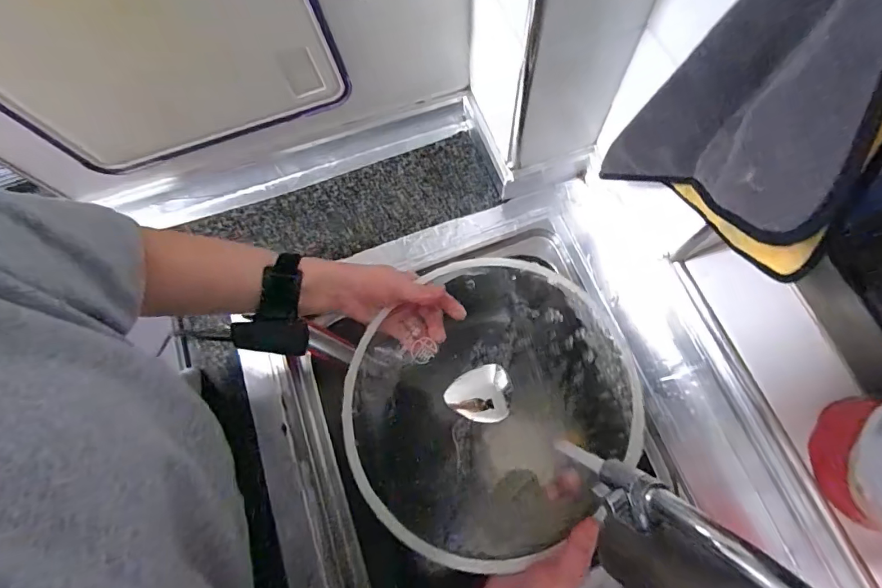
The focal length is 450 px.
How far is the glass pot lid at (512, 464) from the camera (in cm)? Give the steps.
Edges: (493, 258), (493, 575)
Actual span ≈ 31.6 cm
Span in pixels = 575 − 258 = 317 px
Depth = focal length × actual span / span in pixels = 450 × 31.6 / 317 = 44.9 cm
